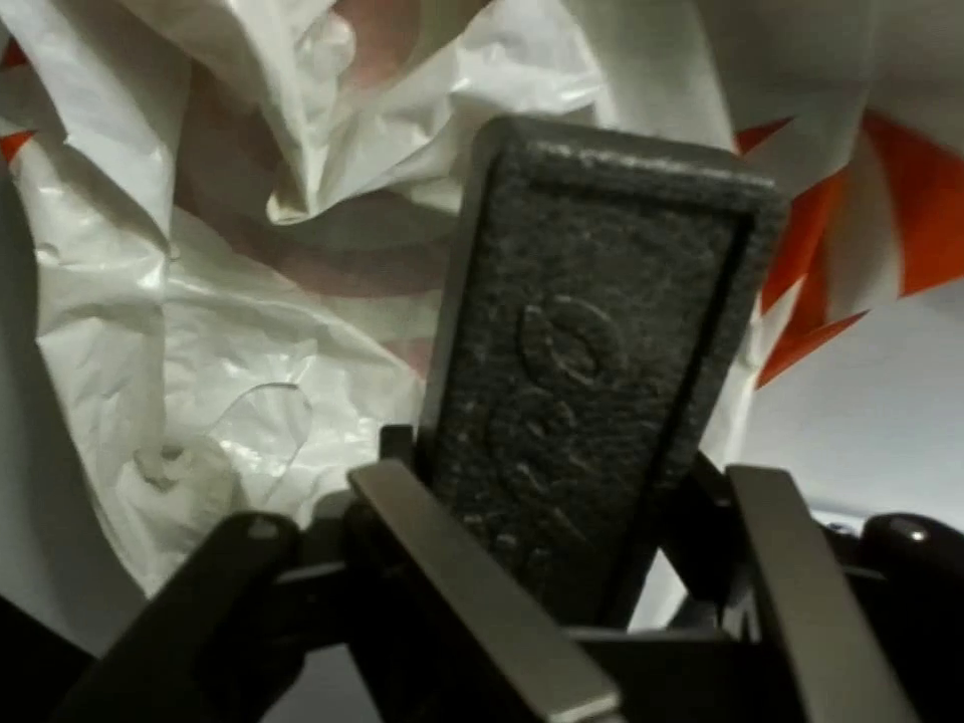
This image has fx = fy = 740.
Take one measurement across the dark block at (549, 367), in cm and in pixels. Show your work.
Actual size: about 5.3 cm
Endpoints: (437, 344), (714, 402)
Size in the image = sqrt((714 - 437)^2 + (402 - 344)^2) = 283 px
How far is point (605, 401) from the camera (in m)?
0.139
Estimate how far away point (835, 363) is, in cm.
31.1
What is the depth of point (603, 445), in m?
0.143
